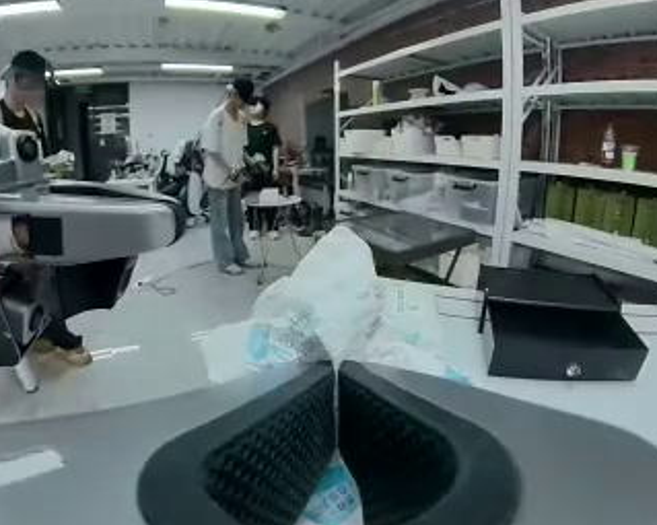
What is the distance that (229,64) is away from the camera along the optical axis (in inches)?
180.76

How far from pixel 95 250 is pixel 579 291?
68.1cm

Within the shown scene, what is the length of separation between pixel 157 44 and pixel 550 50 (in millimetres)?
5474

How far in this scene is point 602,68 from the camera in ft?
4.55

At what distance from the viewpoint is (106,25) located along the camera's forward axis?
9.742ft

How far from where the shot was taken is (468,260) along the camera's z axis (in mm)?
2046

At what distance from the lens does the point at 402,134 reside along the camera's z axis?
7.929ft

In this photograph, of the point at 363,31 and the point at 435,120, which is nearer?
the point at 435,120

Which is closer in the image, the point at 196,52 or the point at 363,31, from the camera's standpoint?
the point at 363,31

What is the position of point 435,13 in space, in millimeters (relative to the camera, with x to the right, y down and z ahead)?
(1078, -2440, 2374)

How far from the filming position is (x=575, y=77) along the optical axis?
5.129 feet

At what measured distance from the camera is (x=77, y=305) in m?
0.17

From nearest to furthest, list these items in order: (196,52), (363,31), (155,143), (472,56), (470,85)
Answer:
(470,85)
(472,56)
(363,31)
(196,52)
(155,143)

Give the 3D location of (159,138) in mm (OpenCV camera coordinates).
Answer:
(-3131, -2159, 5005)

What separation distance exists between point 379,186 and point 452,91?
1.01m

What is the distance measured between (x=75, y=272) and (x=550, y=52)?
2.70 metres

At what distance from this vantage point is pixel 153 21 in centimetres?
313.7

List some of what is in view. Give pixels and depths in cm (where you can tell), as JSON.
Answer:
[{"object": "crumpled white wrapper", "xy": [324, 297]}, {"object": "black box", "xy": [563, 322], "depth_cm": 51.7}]
